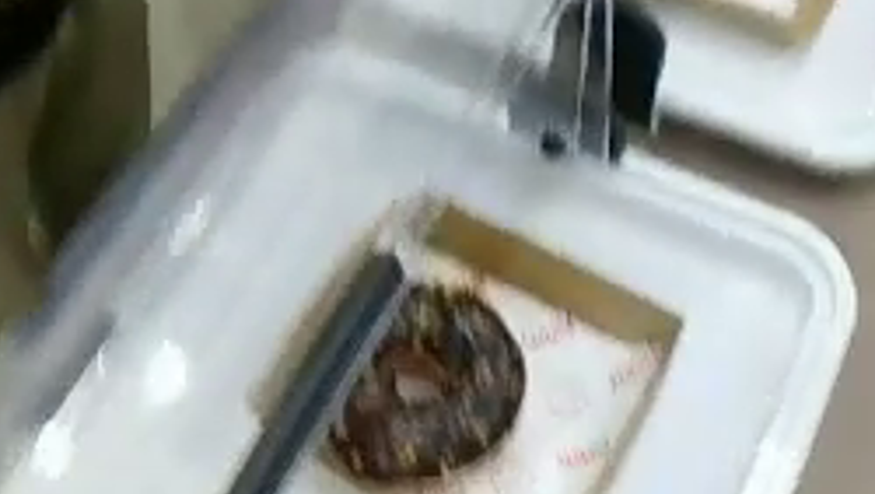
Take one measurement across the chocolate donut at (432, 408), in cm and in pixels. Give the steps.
Physical size ~ 8.6 cm
Opposite edges: (392, 481), (488, 306)
Apparent size = sqrt((488 - 392)**2 + (481 - 306)**2) = 200 px
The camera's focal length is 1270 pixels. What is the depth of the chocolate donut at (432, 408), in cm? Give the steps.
Depth = focal length * physical size / apparent size = 1270 * 8.6 / 200 = 54.6 cm
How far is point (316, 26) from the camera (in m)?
0.438
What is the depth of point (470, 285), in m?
0.560
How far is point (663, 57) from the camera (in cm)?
58.3
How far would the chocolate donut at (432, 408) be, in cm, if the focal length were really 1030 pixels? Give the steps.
Depth = focal length * physical size / apparent size = 1030 * 8.6 / 200 = 44.3 cm
